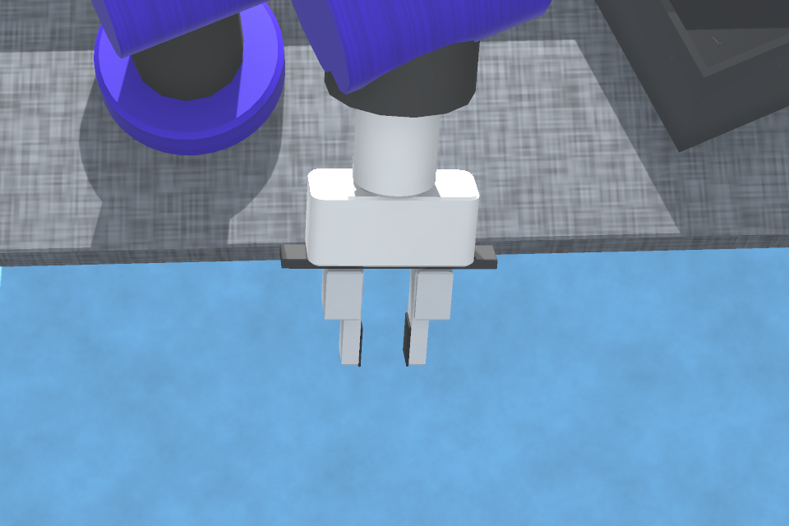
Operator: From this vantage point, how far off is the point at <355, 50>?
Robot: around 1.01 metres
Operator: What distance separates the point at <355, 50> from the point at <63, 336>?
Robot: around 1.18 metres
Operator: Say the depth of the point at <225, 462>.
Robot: around 2.09 metres
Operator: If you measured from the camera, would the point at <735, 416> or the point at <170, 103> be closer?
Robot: the point at <170, 103>
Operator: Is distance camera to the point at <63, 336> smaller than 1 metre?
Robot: no
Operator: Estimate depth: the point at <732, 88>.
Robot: around 1.42 metres
